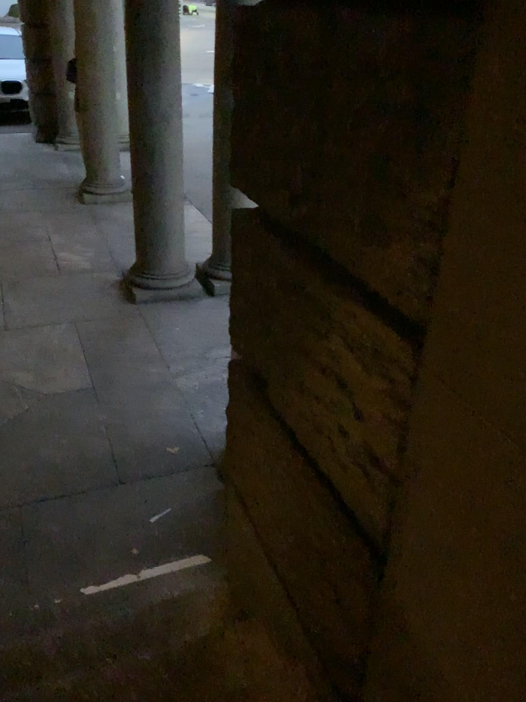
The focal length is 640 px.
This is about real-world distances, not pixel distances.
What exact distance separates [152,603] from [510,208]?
2080mm

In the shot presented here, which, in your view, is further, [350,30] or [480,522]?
[350,30]

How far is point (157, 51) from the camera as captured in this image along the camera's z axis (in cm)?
466

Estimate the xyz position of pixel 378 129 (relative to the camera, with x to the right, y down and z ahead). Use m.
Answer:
(0.19, -0.37, 1.06)

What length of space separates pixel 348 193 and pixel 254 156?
1.55 feet

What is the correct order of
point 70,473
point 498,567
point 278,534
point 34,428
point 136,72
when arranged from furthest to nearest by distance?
point 136,72, point 34,428, point 70,473, point 278,534, point 498,567

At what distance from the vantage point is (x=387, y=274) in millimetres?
1101

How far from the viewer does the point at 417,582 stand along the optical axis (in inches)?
42.3

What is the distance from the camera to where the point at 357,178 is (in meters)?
1.15

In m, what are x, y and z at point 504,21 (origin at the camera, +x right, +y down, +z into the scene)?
(0.28, -0.38, 0.72)

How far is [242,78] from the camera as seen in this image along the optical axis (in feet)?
5.19

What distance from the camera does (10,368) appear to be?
4.28 meters

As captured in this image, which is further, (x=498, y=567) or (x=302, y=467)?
(x=302, y=467)

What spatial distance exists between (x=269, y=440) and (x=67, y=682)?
92cm

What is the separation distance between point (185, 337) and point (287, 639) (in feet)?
9.94

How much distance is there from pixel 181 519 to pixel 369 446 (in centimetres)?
201

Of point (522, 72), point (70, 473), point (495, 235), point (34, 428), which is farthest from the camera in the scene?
point (34, 428)

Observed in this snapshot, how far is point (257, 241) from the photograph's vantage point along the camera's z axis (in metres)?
1.70

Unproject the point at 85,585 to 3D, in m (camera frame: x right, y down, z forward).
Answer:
(-0.71, 0.94, 2.60)

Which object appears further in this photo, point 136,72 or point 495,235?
point 136,72

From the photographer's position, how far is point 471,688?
0.97m

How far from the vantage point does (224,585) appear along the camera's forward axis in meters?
2.36

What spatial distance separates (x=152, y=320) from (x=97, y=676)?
10.9 ft
